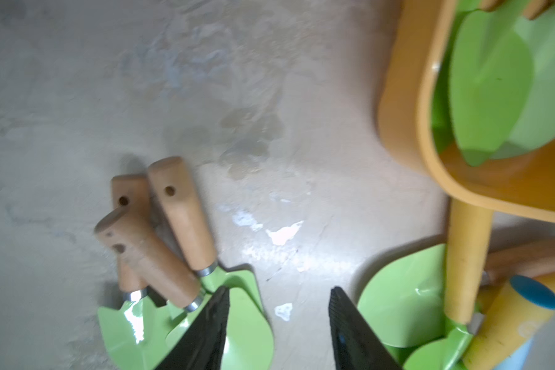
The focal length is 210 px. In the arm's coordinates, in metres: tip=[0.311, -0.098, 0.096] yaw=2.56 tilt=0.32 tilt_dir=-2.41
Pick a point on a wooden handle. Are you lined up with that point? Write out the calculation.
Wooden handle: at (171, 178)
Going straight down, the gripper lands at: (277, 228)
Error right in the image ≈ -0.067 m
Error up in the image ≈ 0.046 m
Image right, in the arm's axes = (cos(yaw), sin(yaw)) = (cos(2.56), sin(2.56)) = (-0.836, 0.549)
Image up, in the arm's axes = (-sin(yaw), cos(yaw)) = (-0.549, -0.836)
Move = error right · image right + error up · image up = -0.067 · (-0.836, 0.549) + 0.046 · (-0.549, -0.836) = (0.031, -0.075) m
New position = tip + move = (0.311, -0.098) + (0.031, -0.075) = (0.342, -0.173) m
Distance to move = √(0.031² + (-0.075)²) = 0.081 m
Lined up (within 0.02 m)? 0.081 ≥ 0.02, so no
